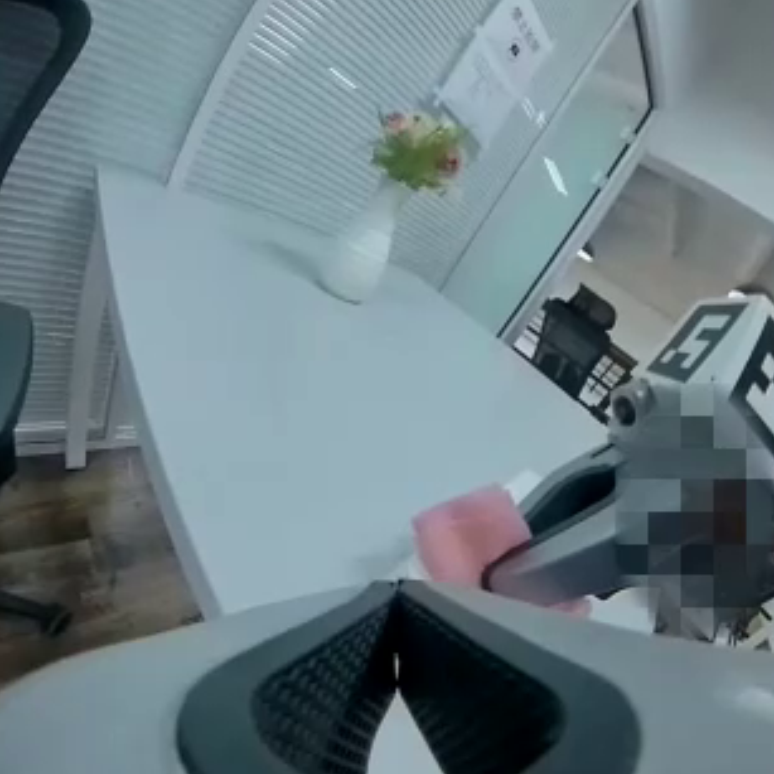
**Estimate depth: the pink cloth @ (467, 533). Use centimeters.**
The depth is 17.6 centimeters.

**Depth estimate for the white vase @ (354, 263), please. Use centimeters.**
Somewhere near 57.2 centimeters.

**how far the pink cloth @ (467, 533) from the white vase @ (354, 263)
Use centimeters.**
My estimate is 49.4 centimeters.

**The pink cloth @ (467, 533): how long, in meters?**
About 0.055 meters, I think.

